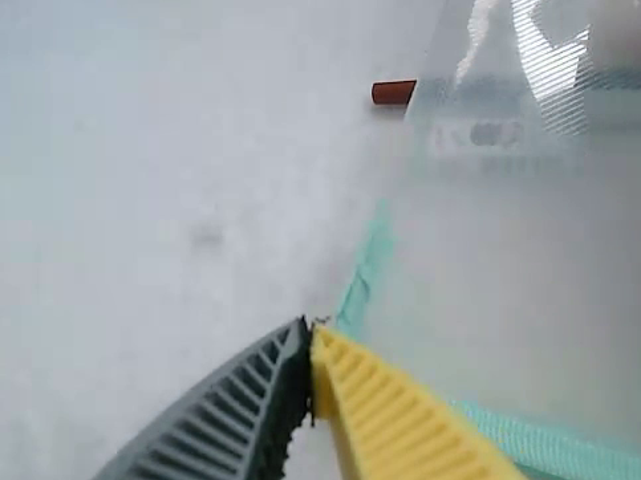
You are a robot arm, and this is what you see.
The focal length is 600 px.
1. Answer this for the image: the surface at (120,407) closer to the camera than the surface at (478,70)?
Yes
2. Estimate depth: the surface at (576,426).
~0.168 m
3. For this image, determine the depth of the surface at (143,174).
~0.283 m
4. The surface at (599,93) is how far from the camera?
~0.227 m
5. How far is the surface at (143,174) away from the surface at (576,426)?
~0.210 m
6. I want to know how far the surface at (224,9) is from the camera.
~0.335 m
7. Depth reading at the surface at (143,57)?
~0.334 m
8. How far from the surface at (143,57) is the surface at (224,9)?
~0.051 m
